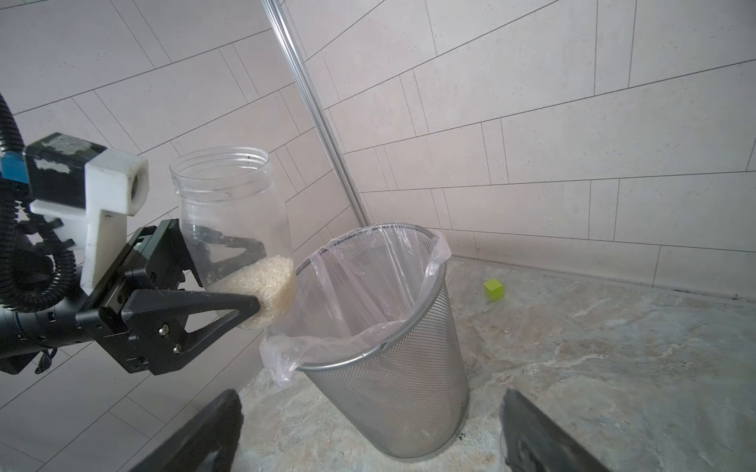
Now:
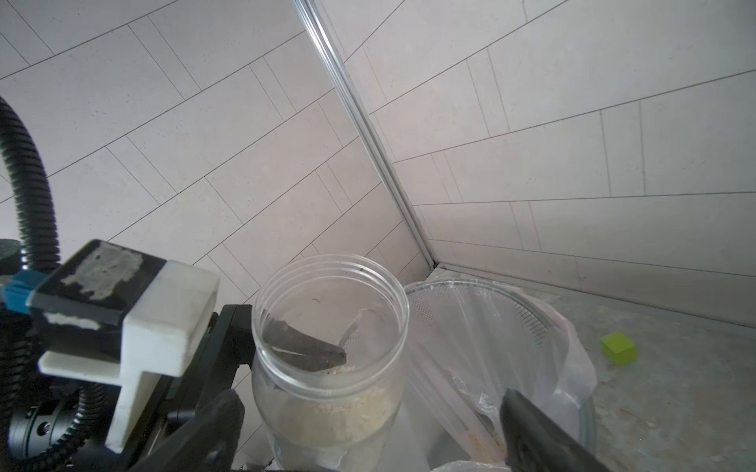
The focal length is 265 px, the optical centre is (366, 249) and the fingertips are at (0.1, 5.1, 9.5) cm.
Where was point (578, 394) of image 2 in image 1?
[438, 263]
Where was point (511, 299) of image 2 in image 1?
[415, 230]
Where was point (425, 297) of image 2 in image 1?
[362, 239]
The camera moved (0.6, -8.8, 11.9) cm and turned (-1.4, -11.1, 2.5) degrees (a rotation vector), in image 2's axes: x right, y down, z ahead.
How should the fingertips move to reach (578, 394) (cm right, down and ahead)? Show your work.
Match in image 1: (438, 263)
Lens distortion: small
Corrected for the turn = (438, 263) rotated by (1.4, 11.1, -2.5) degrees = (497, 253)
Parallax in y = 253 - 394 = -141 px
Pixels from centre = 253 - 249 = 4 px
Depth = (focal length · move down - pixels from centre · move ahead) / parallax = (265 · (-8.8) - 4 · 11.9) / (-141) = (-2332 - 47.6) / (-141) = -2379.6 / (-141) = 16.9 cm
Right of the camera ≈ 13.6 cm
Down from the camera ≈ 8.6 cm
Offset = (right, down, depth) - fingertips = (13.6, 8.6, 16.9) - (0.1, 5.1, 9.5) = (13.5, 3.5, 7.4) cm
Would the fingertips close on that exact spot? no
